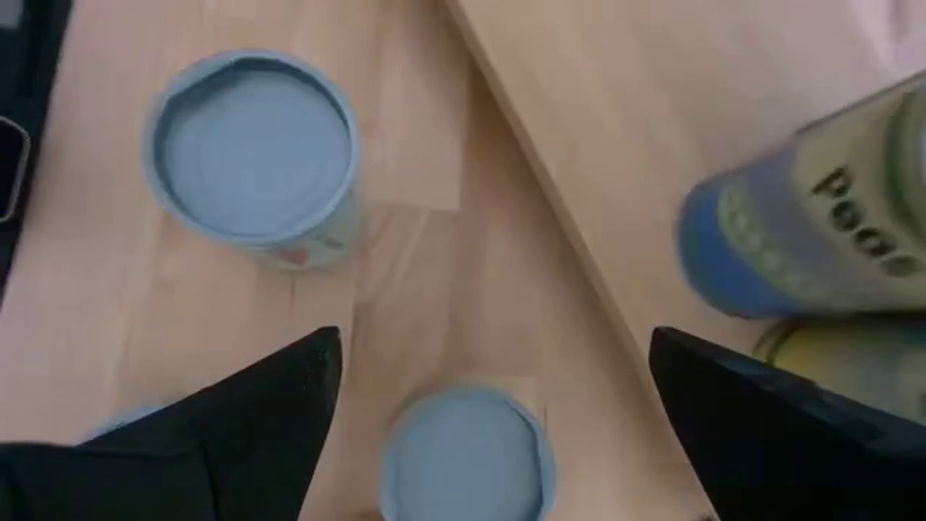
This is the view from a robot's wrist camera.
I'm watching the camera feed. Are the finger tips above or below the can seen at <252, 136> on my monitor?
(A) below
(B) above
A
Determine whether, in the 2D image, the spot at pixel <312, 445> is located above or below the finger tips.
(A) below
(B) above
A
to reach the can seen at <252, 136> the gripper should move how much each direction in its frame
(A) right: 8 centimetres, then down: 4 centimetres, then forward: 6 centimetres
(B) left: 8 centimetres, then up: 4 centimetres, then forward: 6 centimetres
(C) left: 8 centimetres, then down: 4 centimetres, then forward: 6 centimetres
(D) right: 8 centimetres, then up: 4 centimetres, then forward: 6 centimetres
B
